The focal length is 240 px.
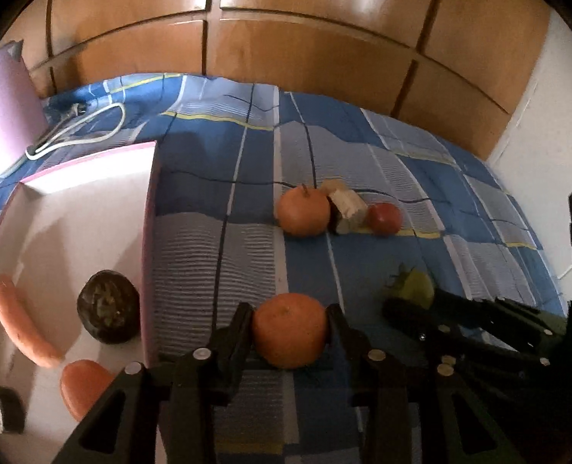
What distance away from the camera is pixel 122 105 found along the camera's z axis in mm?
258

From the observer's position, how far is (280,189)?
20.8 centimetres

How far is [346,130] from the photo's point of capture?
1.025 feet

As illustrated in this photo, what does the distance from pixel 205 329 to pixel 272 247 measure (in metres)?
0.074

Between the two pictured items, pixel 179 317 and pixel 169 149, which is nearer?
pixel 179 317

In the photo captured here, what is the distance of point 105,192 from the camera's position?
168 mm

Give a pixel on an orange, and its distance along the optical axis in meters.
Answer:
(289, 331), 0.097 meters

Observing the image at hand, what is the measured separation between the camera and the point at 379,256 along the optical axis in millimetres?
177

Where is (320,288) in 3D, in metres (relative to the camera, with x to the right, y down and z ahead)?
(0.023, 0.037, 0.150)

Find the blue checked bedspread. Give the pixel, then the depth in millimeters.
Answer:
[367,272], 166 millimeters

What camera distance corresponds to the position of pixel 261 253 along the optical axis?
0.527 feet

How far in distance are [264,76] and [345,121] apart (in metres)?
0.176

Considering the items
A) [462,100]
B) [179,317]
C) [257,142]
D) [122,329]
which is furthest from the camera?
[462,100]

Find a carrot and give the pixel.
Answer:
(18, 321)

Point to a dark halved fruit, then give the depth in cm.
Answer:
[108, 312], 9.0 cm

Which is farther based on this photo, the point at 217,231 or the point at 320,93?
the point at 320,93

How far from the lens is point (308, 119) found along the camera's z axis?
29.4 centimetres

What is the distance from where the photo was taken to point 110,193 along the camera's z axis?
0.169 m

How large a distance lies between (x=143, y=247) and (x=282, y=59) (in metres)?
0.395

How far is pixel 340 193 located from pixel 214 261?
0.106m

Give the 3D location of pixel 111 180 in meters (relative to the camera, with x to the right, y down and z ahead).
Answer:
(-0.168, -0.053, 0.178)
